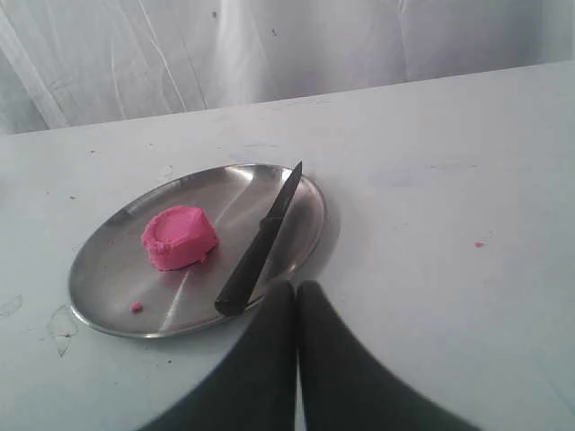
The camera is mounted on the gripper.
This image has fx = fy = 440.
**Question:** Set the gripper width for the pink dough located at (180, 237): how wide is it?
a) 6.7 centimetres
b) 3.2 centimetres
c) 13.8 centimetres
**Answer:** a)

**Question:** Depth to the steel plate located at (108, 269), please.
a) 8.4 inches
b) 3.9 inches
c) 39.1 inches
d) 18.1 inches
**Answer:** d)

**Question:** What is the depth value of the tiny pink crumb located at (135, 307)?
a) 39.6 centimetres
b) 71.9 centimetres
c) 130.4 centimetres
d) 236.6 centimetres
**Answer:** a)

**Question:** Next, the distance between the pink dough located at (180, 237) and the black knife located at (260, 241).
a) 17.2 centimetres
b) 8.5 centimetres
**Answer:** b)

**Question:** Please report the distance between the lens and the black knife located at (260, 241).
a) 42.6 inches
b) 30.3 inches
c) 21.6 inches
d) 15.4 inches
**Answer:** d)

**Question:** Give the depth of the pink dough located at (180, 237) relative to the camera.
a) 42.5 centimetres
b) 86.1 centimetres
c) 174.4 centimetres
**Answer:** a)

